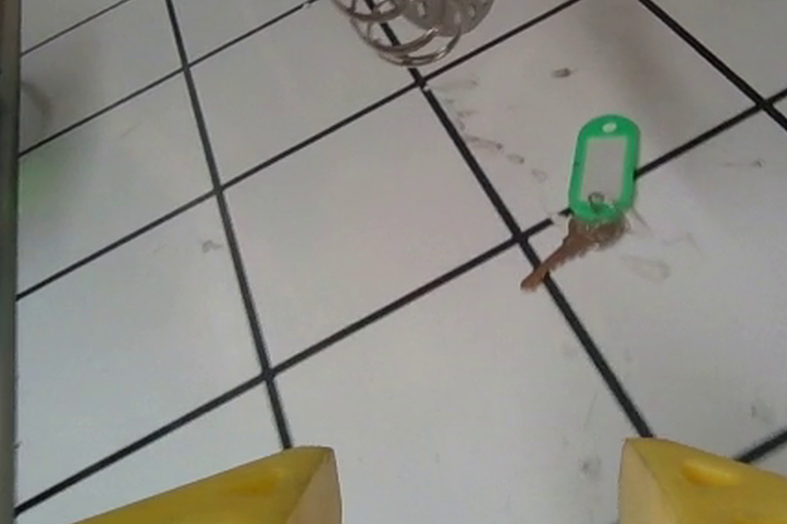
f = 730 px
**Trimming the image upward from its lower edge, which of the green tag @ (604, 155) or the key @ (567, 254) is the last to be trimmed off?**
the green tag

**For someone looking through this camera's viewfinder, is the key @ (567, 254) on their right or left?**
right

**Which direction, left or right, would you tug the key @ (567, 254) to get it farther from the middle of the image?**
right

